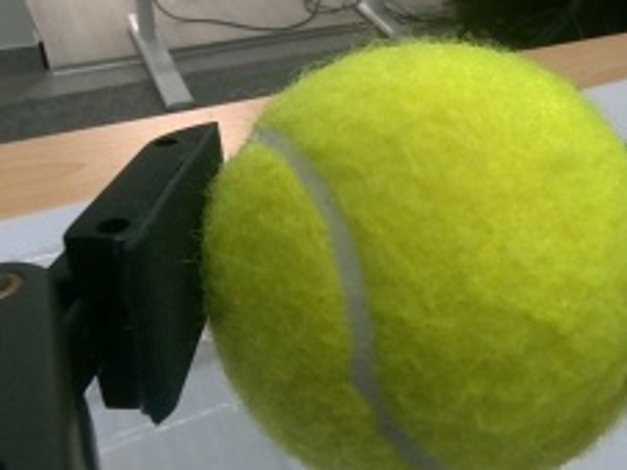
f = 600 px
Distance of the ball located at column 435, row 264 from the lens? roughly 7.0 cm
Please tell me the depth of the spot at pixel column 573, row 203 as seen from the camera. roughly 7.2 cm
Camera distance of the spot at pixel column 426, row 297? roughly 7.1 cm
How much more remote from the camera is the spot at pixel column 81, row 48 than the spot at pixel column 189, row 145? roughly 173.2 cm
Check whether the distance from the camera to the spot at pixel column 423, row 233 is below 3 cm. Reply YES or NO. NO
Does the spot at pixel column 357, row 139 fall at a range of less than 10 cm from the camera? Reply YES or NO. YES
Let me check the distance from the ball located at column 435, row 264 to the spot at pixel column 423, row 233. roughly 0.4 cm
